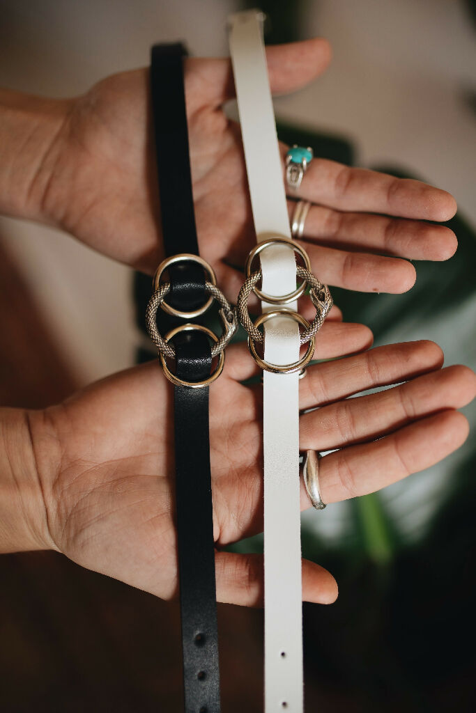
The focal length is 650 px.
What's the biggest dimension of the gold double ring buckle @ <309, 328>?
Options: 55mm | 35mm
55mm

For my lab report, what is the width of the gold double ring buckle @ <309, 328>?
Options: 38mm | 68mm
38mm

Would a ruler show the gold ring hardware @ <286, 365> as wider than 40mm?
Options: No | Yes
No

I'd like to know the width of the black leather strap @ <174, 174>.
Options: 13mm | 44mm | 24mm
13mm

